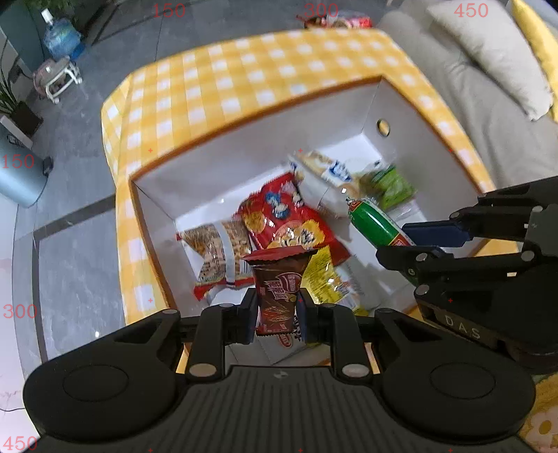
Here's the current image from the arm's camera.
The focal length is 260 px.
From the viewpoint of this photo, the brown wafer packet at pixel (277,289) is 131 mm away.
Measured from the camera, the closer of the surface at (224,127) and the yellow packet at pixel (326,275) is the surface at (224,127).
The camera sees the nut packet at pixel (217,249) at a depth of 240 mm.
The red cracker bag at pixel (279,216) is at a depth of 280 mm.
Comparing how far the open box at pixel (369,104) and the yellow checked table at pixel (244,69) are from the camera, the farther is the yellow checked table.
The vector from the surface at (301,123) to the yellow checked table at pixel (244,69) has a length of 235 mm.
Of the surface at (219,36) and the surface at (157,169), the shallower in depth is the surface at (157,169).
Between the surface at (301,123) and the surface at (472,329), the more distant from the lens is the surface at (301,123).
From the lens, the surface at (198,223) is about 308 mm away.
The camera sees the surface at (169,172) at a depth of 230 mm.
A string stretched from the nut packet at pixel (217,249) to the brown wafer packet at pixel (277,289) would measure 123 mm.
